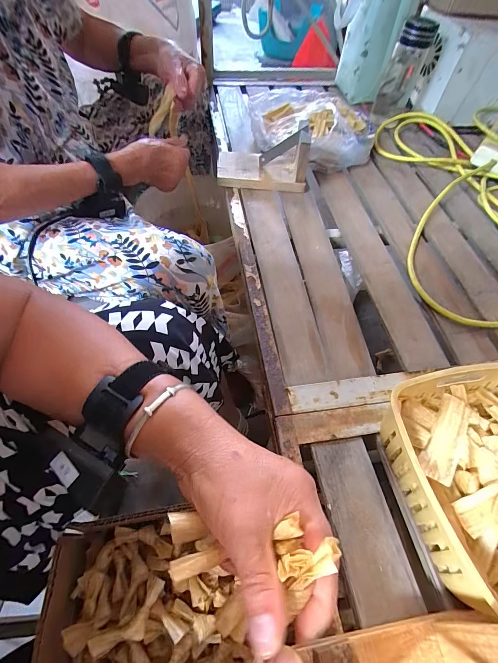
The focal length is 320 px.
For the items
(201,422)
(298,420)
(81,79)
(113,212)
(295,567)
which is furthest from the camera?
(81,79)

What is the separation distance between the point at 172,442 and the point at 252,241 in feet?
1.23

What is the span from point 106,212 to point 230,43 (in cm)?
168.2

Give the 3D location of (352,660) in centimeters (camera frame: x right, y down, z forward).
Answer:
(7.2, 22.7, 21.9)

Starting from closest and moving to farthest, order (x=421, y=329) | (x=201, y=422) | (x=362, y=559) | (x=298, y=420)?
1. (x=201, y=422)
2. (x=362, y=559)
3. (x=298, y=420)
4. (x=421, y=329)

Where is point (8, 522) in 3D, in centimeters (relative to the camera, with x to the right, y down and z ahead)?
(-22.4, 17.8, 29.5)

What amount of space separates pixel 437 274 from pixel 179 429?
46.4 cm

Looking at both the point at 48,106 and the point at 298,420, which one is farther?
the point at 48,106

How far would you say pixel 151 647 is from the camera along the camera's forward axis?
0.34 meters

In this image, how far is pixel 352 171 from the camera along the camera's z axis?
63.0cm

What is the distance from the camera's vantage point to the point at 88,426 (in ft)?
0.77

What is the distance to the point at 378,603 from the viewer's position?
0.26 meters

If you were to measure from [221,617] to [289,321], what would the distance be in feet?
1.04

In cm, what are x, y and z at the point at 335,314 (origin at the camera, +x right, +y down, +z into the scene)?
(12.3, -2.5, 44.9)

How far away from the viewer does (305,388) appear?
1.236 feet

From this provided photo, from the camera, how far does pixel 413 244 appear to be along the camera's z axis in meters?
0.52

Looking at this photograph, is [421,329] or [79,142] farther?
[79,142]

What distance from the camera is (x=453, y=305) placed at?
18.01 inches

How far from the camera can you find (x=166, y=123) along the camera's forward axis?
2.082 feet

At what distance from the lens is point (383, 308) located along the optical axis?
455 millimetres

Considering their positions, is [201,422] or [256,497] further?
[201,422]

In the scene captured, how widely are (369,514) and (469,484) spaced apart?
0.302ft

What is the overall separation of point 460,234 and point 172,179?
0.50 m
